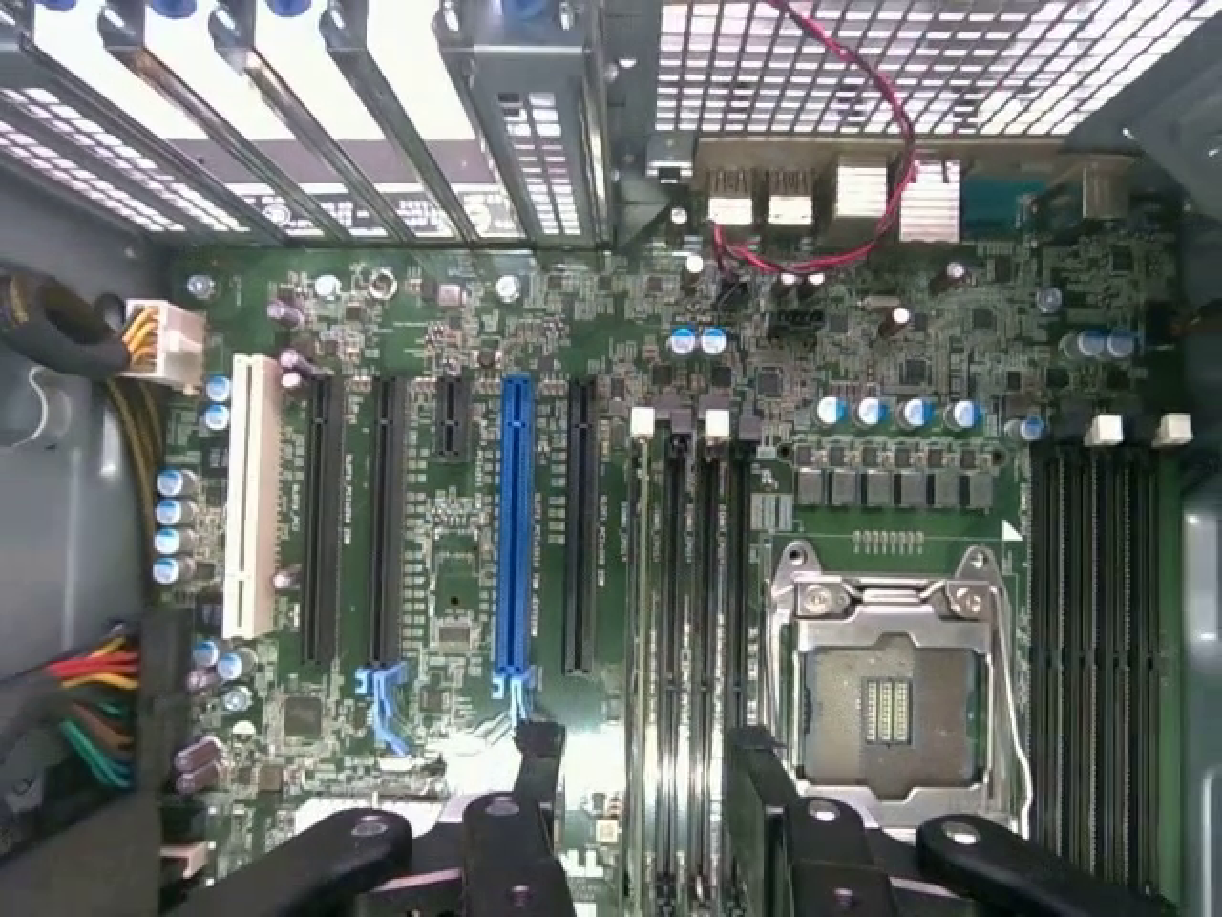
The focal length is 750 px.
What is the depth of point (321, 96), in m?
0.151
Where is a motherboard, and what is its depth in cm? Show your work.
Location: (652, 501)
Opposite edges: (165, 589), (1148, 563)
Size in pixels = sqrt((1148 - 165)**2 + (589 - 563)**2) = 983 px
Physical size ~ 30.7 cm
Depth = focal length * physical size / size in pixels = 750 * 30.7 / 983 = 23.4 cm
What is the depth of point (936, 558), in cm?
23.3
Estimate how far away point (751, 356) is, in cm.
23.7
